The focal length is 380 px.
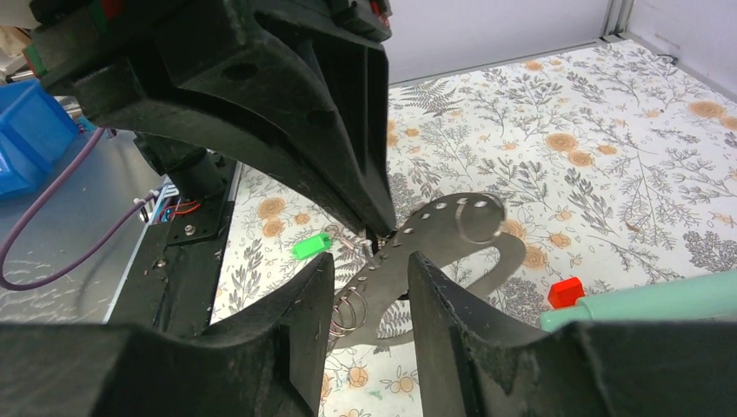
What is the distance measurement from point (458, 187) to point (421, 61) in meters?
0.40

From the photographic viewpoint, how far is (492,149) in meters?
0.52

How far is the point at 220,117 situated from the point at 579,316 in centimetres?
31.6

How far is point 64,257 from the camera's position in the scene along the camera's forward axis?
0.51 m

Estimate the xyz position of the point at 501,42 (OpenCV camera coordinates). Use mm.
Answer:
(264, -347, 759)

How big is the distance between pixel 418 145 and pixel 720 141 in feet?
1.23

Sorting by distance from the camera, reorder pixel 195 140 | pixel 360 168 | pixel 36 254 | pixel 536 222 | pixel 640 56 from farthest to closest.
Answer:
pixel 640 56
pixel 36 254
pixel 536 222
pixel 360 168
pixel 195 140

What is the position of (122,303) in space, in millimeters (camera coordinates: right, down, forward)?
(-290, 106, 434)

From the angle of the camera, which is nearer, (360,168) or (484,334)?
(484,334)

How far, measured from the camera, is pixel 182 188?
0.52 metres

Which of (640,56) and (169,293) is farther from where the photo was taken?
(640,56)

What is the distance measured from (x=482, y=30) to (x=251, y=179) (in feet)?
1.76

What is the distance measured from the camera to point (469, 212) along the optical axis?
15.6 cm

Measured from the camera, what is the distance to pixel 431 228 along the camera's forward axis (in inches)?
6.41

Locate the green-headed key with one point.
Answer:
[311,246]

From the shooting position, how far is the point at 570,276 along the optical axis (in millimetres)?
368

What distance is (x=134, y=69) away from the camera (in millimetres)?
82

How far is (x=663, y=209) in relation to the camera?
405 millimetres
